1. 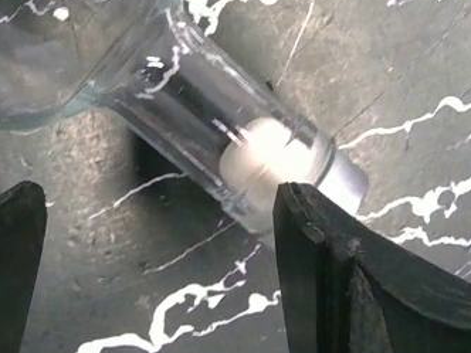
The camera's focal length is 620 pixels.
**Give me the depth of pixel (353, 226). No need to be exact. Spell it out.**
One hundred fourteen millimetres.

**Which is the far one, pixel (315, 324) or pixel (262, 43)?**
Pixel (262, 43).

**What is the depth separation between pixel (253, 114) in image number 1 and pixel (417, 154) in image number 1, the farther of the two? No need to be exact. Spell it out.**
Forty-nine millimetres.

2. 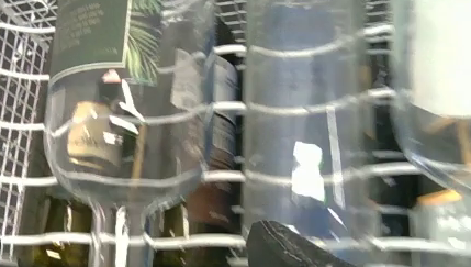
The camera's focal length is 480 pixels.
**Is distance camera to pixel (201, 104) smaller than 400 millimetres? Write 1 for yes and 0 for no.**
1

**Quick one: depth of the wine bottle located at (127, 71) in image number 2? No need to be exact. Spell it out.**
Two hundred twenty millimetres.

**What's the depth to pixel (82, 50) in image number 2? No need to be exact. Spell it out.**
Two hundred twenty-six millimetres.

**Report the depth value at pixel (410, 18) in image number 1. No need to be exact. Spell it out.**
Two hundred seven millimetres.

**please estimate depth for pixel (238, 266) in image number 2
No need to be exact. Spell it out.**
Three hundred sixty-three millimetres.

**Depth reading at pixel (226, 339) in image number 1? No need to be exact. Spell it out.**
Two hundred thirty-two millimetres.

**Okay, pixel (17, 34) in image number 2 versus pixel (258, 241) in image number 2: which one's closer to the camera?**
Pixel (258, 241) in image number 2.

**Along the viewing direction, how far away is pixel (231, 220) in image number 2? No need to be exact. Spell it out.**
Three hundred twenty-seven millimetres.

